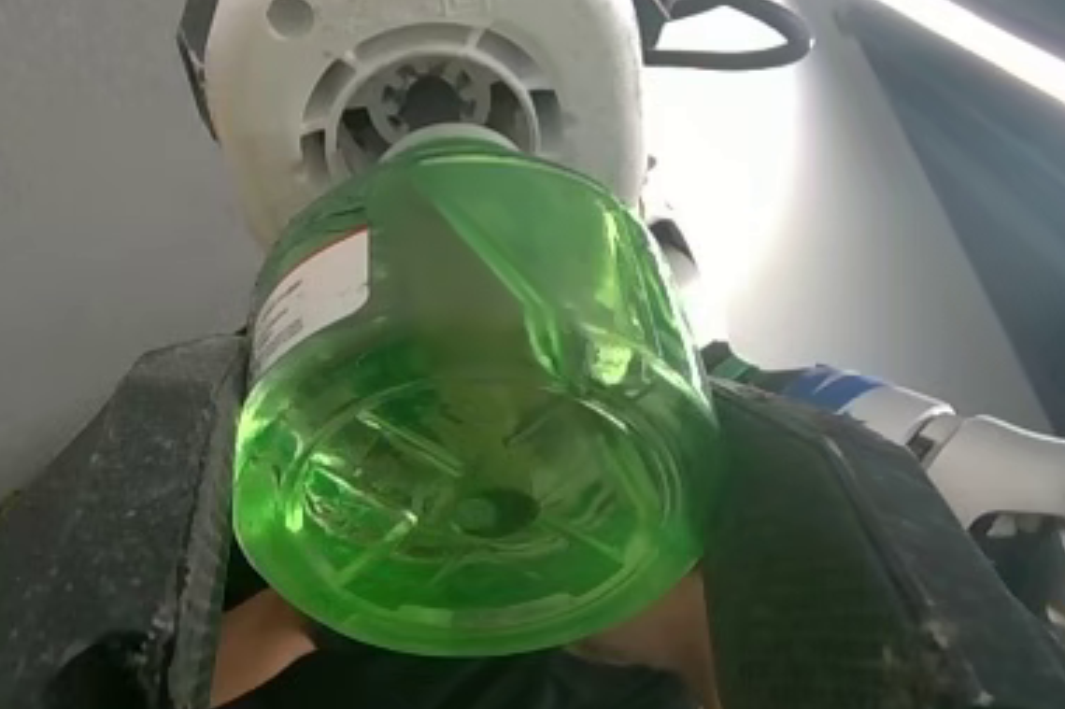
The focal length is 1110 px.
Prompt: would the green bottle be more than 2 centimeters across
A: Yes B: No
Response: A

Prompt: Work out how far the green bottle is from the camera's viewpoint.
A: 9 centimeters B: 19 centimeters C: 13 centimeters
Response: A

